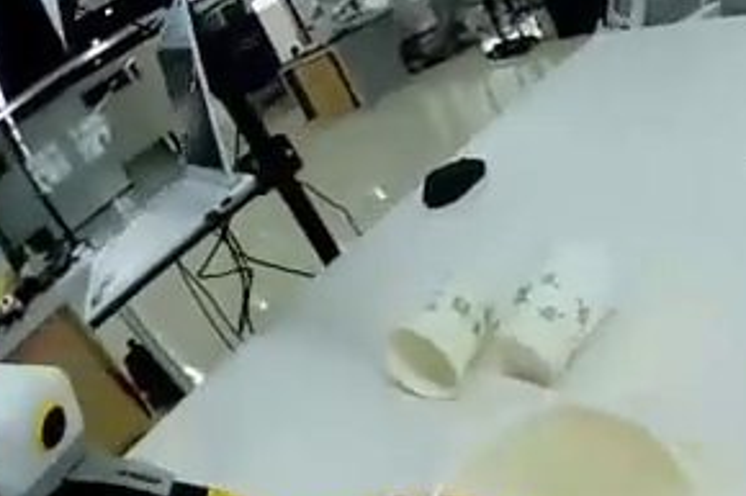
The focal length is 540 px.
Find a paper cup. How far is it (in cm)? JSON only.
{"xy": [559, 304], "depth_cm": 36.7}
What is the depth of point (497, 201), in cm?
65.1
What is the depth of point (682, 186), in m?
0.505
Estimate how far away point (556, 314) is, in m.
0.363
